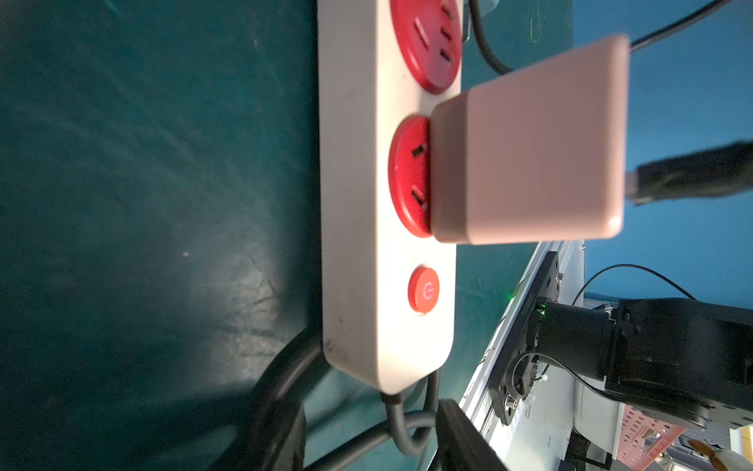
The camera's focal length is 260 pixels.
**Question:** Find the left/right offset of the power strip relative to the tips of the gripper. I need it in m.
**Answer:** right 0.005

**Question:** Find the left/right offset of the round button located at <424, 278> relative to the tips of the gripper. I need it in m.
**Answer:** right 0.017

**Question:** Up or down, and how much, to bring the fingers in line with the round button located at <424, 278> in the wrist camera picture? I need it in m.
**Answer:** up 0.040

